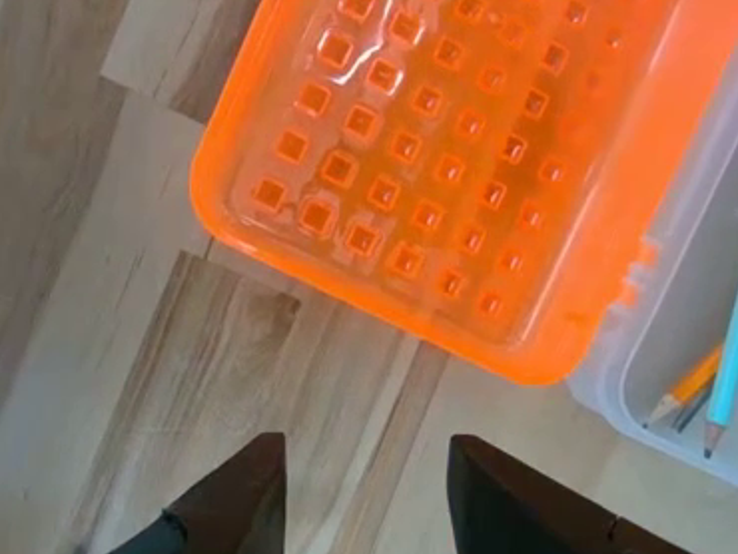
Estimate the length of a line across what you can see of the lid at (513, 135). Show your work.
Actual span ≈ 13.9 cm
Opposite edges: (251, 30), (660, 195)
Span in the image = √((660 - 251)² + (195 - 30)²) = 441 px
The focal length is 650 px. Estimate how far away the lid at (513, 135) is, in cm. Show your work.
Distance = focal length × actual span / span in the image = 650 × 13.9 / 441 = 20.5 cm
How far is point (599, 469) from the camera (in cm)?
24.4
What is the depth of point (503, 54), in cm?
21.7
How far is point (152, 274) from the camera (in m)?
0.209
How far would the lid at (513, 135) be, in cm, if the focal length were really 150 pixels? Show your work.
Distance = focal length × actual span / span in the image = 150 × 13.9 / 441 = 4.7 cm
